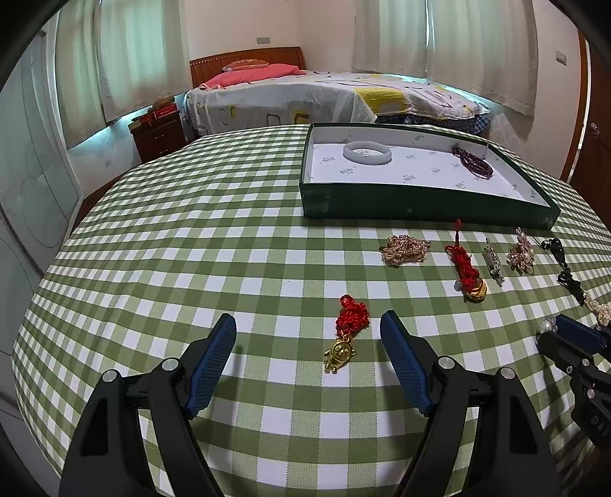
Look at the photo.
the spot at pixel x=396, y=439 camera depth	84 mm.
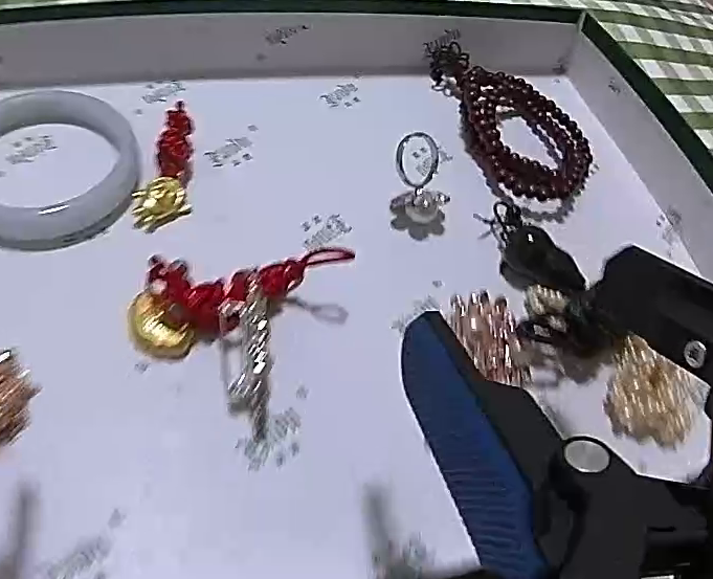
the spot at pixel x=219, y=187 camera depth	214 mm.
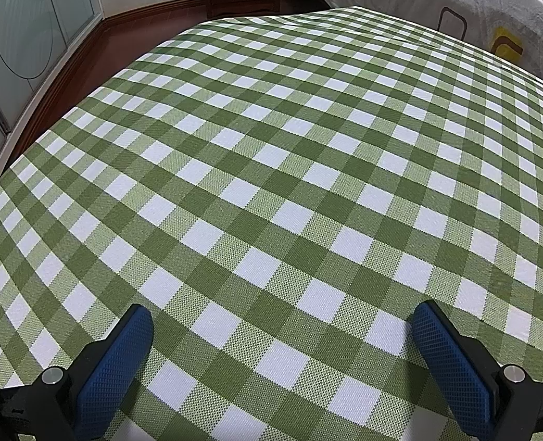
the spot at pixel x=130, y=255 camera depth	132 mm.
